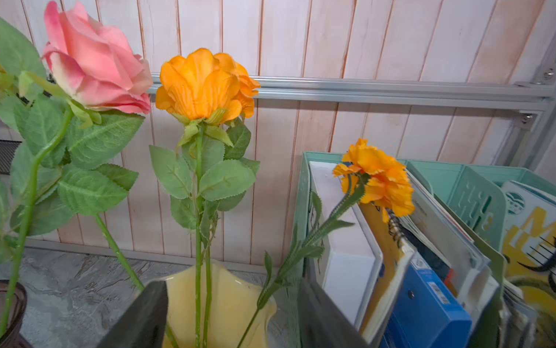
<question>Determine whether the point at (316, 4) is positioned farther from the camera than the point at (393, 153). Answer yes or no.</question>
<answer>no</answer>
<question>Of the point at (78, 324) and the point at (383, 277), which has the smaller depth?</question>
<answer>the point at (383, 277)</answer>
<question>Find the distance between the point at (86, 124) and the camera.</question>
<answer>0.145m</answer>
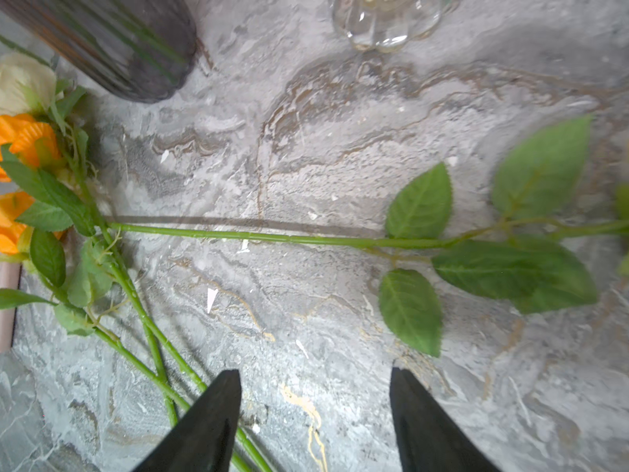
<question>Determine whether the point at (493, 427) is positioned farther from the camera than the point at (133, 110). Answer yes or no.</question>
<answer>no</answer>
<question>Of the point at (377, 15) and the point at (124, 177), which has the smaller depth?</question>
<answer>the point at (377, 15)</answer>
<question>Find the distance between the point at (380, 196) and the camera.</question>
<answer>0.177m</answer>
